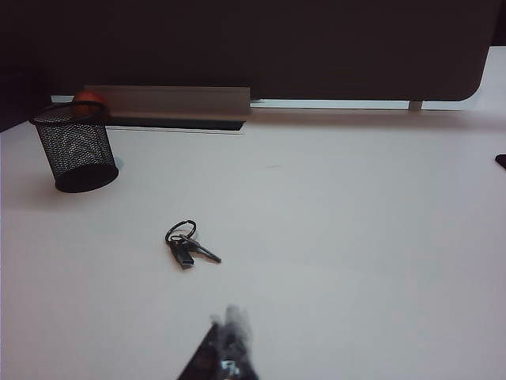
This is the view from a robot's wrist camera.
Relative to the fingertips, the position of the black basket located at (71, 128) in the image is higher.
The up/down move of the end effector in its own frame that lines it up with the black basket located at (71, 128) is 8.8 cm down.
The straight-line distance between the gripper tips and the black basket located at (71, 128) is 42.9 cm.
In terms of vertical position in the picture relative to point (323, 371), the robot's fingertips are further up.
